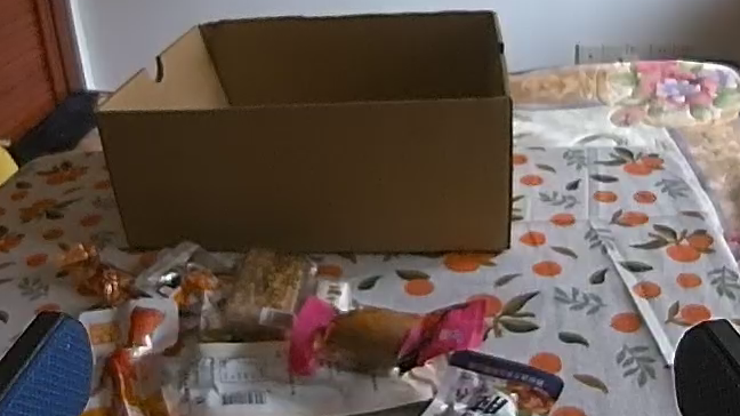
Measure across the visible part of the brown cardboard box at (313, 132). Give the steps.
Physical span: about 29.4 cm
Edge pixels: (99, 132), (511, 132)
Span in the image = 511 - 99 = 412 px
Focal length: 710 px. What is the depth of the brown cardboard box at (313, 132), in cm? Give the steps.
Distance from the camera = focal length * physical span / span in the image = 710 * 29.4 / 412 = 50.7 cm
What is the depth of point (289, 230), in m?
0.508
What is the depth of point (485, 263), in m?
0.490
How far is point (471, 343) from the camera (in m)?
0.348
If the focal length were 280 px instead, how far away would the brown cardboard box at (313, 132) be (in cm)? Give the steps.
Distance from the camera = focal length * physical span / span in the image = 280 * 29.4 / 412 = 20.0 cm
